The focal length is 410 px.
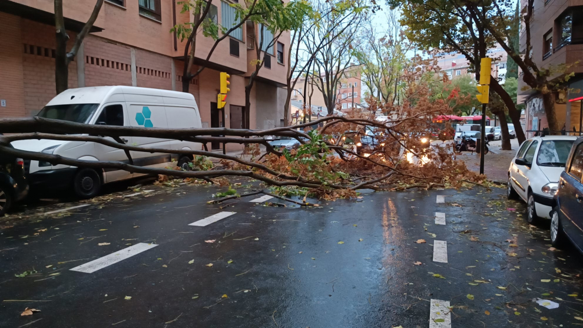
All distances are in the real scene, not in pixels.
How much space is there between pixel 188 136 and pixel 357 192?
23.6 feet

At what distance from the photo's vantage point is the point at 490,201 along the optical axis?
30.2 feet

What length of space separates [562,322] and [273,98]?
2886 centimetres

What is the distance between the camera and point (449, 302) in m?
3.86

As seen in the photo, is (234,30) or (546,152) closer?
(546,152)

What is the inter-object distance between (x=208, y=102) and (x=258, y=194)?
1412cm

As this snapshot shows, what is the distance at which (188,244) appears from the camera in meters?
5.70

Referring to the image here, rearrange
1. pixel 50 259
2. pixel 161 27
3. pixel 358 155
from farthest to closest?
pixel 161 27, pixel 358 155, pixel 50 259

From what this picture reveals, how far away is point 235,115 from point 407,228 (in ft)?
67.7

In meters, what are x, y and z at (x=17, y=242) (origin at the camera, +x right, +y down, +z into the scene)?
(-3.88, 1.11, 5.79)

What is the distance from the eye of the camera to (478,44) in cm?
1866

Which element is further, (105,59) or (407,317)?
(105,59)

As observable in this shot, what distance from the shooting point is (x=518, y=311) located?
145 inches

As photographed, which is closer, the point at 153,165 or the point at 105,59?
the point at 153,165

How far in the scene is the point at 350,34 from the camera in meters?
28.5

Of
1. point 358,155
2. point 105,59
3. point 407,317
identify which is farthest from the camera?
point 105,59

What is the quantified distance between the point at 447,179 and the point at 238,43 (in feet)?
52.8

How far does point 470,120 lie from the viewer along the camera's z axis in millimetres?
56938

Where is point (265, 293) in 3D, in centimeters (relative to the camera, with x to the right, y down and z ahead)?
(-25, 128, 403)

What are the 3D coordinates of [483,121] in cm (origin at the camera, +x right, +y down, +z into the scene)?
(631, -139, 1338)

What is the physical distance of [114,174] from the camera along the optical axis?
10.1 m

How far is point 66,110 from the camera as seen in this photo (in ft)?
32.1

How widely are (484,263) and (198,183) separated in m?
8.62
